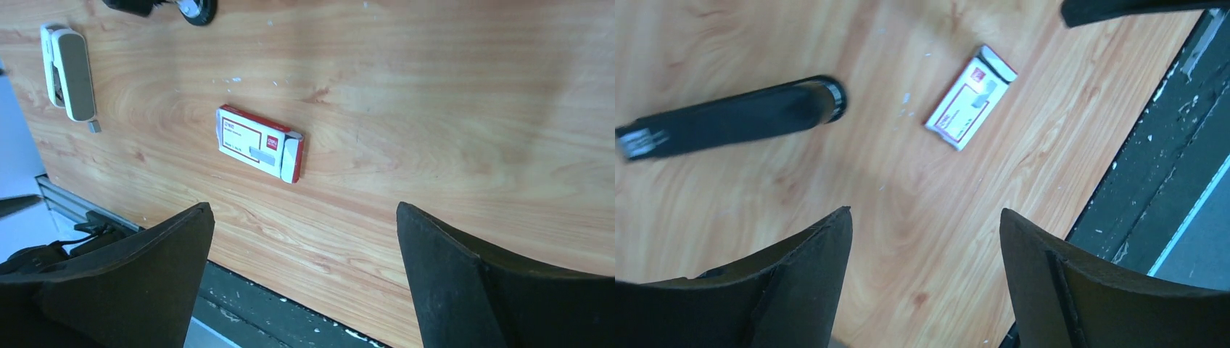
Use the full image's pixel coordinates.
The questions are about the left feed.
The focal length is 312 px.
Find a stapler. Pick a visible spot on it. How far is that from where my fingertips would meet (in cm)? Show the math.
Where the fingertips would meet: at (292, 209), depth ≈ 14.9 cm
Stapler: at (68, 73), depth ≈ 34.4 cm
Ahead = object depth - fingertip depth = 34.4 - 14.9 = 19.5 cm
Right of the fingertips ≈ -25.8 cm
Down from the fingertips ≈ -12.9 cm
Distance = sqrt(ahead^2 + right^2 + down^2) = sqrt(19.5^2 + (-25.8)^2 + (-12.9)^2) = 34.8 cm
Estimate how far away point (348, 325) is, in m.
0.279
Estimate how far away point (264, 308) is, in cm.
34.0
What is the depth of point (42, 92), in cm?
46.0
